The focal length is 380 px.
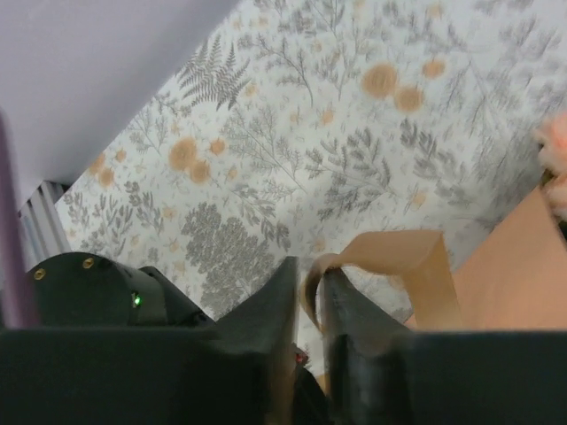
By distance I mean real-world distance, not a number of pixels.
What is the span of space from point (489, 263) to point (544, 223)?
1.87 inches

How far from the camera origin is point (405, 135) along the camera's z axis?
375mm

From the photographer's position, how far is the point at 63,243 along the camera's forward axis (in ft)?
1.924

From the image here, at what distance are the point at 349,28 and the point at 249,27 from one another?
144 millimetres

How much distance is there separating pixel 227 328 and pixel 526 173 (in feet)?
1.086

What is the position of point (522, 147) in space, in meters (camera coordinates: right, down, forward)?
(0.211, -0.058, 0.323)

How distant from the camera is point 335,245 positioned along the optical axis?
385 mm

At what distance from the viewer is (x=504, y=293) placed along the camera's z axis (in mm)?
241

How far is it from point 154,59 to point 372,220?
41.7 centimetres

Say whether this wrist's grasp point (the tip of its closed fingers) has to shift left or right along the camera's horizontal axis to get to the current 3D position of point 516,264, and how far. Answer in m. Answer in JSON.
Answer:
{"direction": "right", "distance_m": 0.147}

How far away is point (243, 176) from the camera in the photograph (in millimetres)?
458

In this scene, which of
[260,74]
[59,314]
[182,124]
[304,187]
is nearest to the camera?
[59,314]

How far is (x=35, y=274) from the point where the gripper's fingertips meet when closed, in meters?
0.127

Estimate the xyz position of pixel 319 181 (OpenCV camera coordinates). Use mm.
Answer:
(39, -34, 410)

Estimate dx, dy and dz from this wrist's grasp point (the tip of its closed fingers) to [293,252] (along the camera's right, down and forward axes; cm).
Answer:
(0.1, 2.3, 25.7)

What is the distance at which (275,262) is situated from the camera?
413 mm

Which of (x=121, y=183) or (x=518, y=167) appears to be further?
(x=121, y=183)

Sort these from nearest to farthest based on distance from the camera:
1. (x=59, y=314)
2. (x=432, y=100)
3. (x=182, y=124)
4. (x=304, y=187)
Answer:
1. (x=59, y=314)
2. (x=432, y=100)
3. (x=304, y=187)
4. (x=182, y=124)

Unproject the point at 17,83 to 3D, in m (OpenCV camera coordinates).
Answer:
(-0.338, -0.164, 0.511)

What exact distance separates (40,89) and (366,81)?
429 mm

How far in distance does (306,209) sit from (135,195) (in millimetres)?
259

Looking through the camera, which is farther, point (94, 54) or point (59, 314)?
point (94, 54)

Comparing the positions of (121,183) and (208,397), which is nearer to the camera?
(208,397)

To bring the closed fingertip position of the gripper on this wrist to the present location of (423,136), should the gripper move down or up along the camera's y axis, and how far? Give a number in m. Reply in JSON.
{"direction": "up", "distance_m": 0.094}

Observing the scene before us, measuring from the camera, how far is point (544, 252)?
230mm

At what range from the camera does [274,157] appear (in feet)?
1.454

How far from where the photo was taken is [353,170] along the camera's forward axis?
39.4cm
